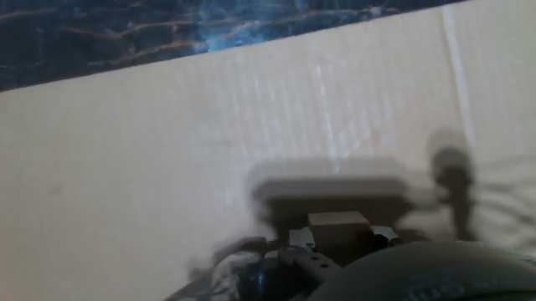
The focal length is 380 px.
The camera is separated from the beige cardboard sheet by 233 millimeters.
